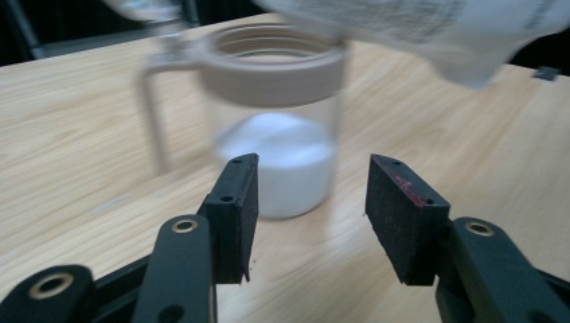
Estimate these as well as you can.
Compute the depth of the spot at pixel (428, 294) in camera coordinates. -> 13.9 cm
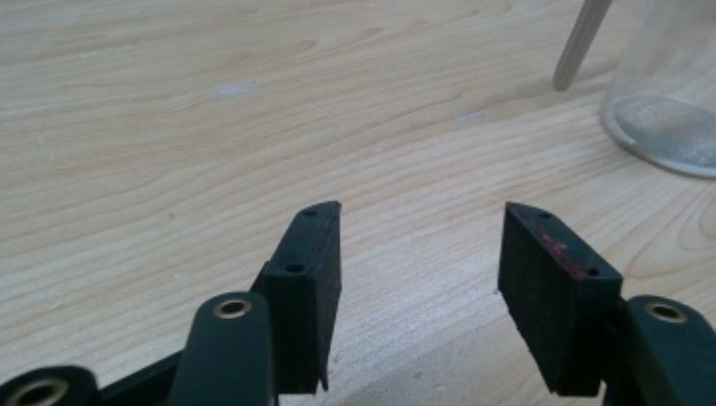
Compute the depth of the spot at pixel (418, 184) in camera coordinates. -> 18.6 cm
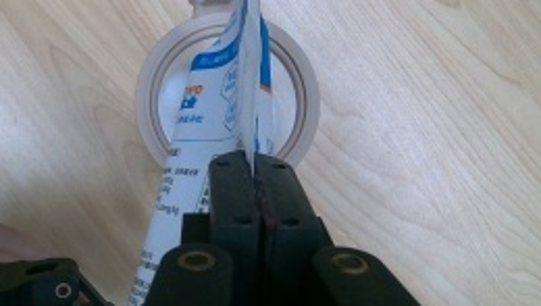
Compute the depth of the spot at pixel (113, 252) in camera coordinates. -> 27.0 cm
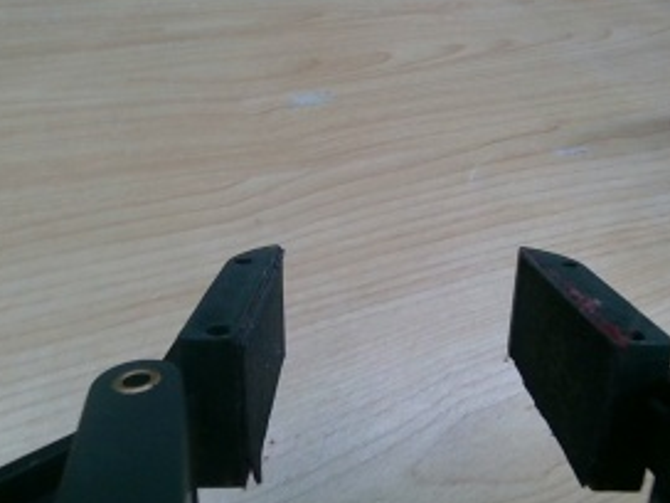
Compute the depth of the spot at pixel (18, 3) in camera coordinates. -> 31.9 cm
